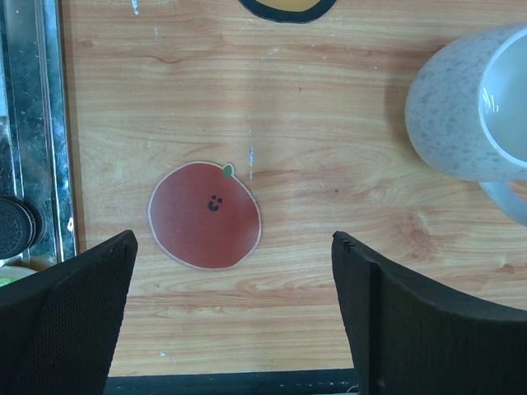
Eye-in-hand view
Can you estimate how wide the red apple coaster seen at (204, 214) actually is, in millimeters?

That'd be about 81 millimeters.

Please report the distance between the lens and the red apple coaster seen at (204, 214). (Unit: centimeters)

The camera is 27 centimeters from the red apple coaster seen at (204, 214).

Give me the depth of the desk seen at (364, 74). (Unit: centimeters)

Close to 27 centimeters.

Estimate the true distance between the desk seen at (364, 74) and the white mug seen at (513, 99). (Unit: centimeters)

I'd say 10 centimeters.

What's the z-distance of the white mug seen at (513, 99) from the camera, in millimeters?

248 millimeters, roughly.

